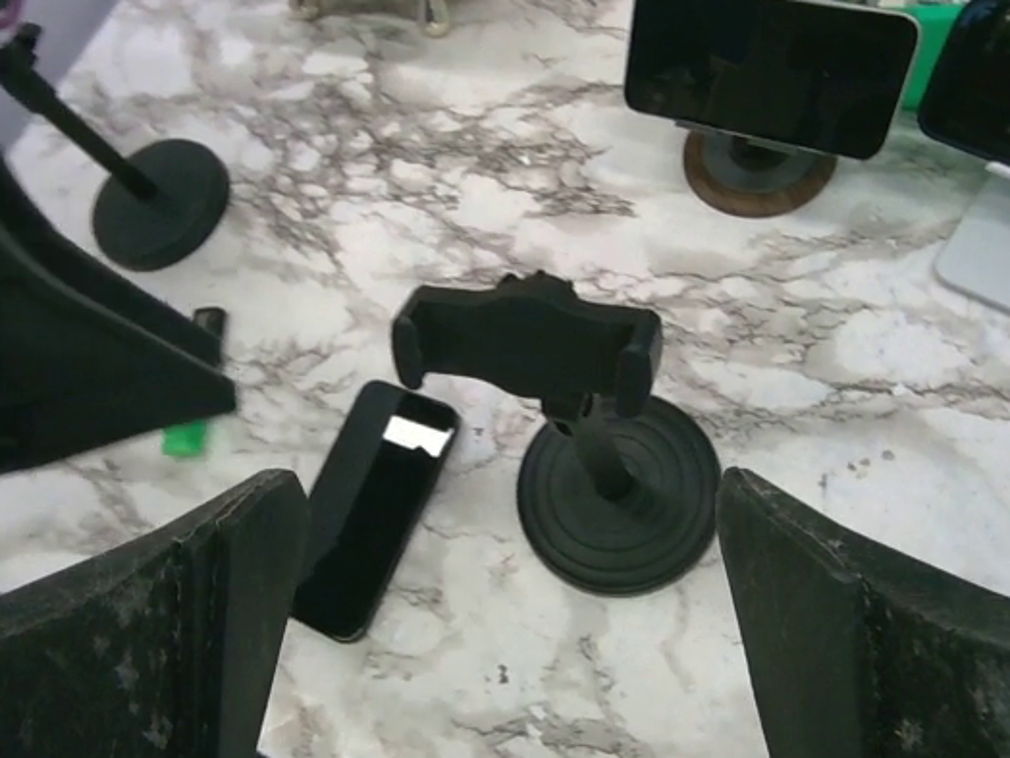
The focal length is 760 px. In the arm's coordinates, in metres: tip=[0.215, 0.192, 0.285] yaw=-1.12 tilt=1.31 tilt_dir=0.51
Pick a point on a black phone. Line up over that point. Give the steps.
Black phone: pixel (382, 467)
Going straight down, the gripper lands at: (649, 645)
Gap right in the picture ≈ -0.147 m
Gap up in the picture ≈ 0.105 m
Picture right, in the arm's axes = (cos(yaw), sin(yaw)) = (cos(-1.12), sin(-1.12)) = (0.436, -0.900)
Picture up, in the arm's axes = (-sin(yaw), cos(yaw)) = (0.900, 0.436)
Move = gap right × picture right + gap up × picture up = -0.147 × (0.436, -0.900) + 0.105 × (0.900, 0.436) = (0.030, 0.178) m
New position = tip + move = (0.215, 0.192) + (0.030, 0.178) = (0.245, 0.370) m
Length of the move = √(0.030² + 0.178²) = 0.181 m
Already lined up (within 0.02 m)? 0.181 ≥ 0.02, so no
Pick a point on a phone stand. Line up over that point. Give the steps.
Phone stand: pixel (617, 481)
Going straight down, the gripper lands at: (649, 645)
Gap right in the picture ≈ -0.006 m
Gap up in the picture ≈ 0.075 m
Picture right, in the arm's axes = (cos(yaw), sin(yaw)) = (cos(-1.12), sin(-1.12)) = (0.436, -0.900)
Picture up, in the arm's axes = (-sin(yaw), cos(yaw)) = (0.900, 0.436)
Move = gap right × picture right + gap up × picture up = -0.006 × (0.436, -0.900) + 0.075 × (0.900, 0.436) = (0.065, 0.038) m
New position = tip + move = (0.215, 0.192) + (0.065, 0.038) = (0.280, 0.230) m
Length of the move = √(0.065² + 0.038²) = 0.075 m
Already lined up (within 0.02 m)? 0.075 ≥ 0.02, so no
